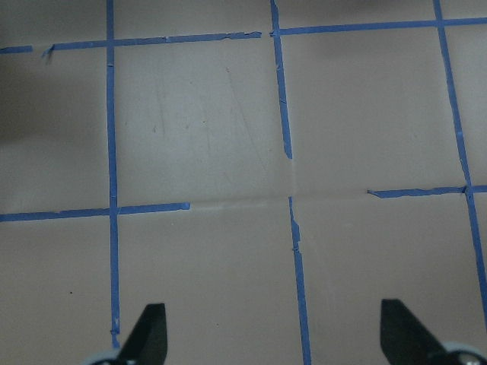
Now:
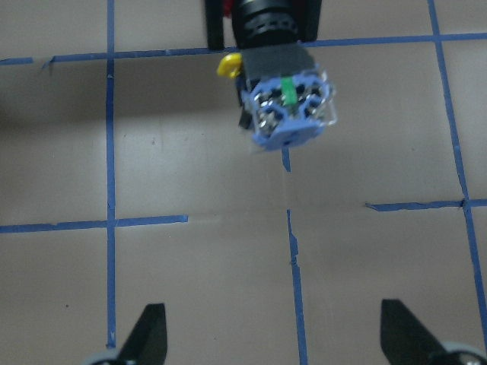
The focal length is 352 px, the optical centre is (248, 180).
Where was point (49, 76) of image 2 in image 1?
[49, 64]
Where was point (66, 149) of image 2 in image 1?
[67, 137]
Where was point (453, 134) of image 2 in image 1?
[455, 121]
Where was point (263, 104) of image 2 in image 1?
moved
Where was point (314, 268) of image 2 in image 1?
[316, 255]
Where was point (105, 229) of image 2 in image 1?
[108, 217]
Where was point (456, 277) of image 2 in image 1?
[457, 263]
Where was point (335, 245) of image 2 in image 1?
[337, 231]
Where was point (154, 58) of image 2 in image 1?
[154, 45]
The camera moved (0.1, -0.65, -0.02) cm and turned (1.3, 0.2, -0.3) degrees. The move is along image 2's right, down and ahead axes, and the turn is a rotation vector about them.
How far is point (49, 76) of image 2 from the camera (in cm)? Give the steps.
In image 1: (49, 64)
Lens distortion: small
With the camera's turn undone = (49, 64) rotated by (-1.3, -0.2, 0.3) degrees = (49, 72)
Disparity in y = 72 - 76 = -4 px, too small to triangulate
Estimated depth ~ 50.0 cm
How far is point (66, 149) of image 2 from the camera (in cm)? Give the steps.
In image 1: (67, 137)
Lens distortion: small
With the camera's turn undone = (67, 137) rotated by (-1.3, -0.2, 0.3) degrees = (66, 144)
Disparity in y = 144 - 149 = -5 px, too small to triangulate
Estimated depth ~ 48.2 cm
